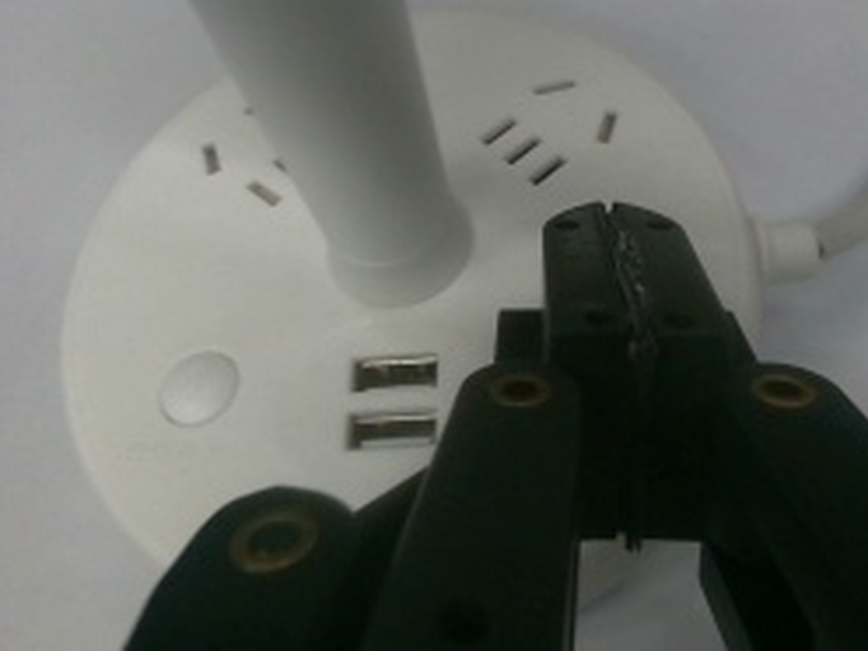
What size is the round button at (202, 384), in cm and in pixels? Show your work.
Physical size: about 1.2 cm
Edge pixels: (168, 419), (229, 358)
Size in the image = sqrt((229 - 168)^2 + (419 - 358)^2) = 86 px
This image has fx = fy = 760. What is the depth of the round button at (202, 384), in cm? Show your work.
Depth = focal length * physical size / size in the image = 760 * 1.2 / 86 = 10.6 cm
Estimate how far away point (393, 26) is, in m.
0.084
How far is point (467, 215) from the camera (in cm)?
12.7
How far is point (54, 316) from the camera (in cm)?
15.9
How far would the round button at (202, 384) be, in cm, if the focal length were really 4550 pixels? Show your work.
Depth = focal length * physical size / size in the image = 4550 * 1.2 / 86 = 63.5 cm
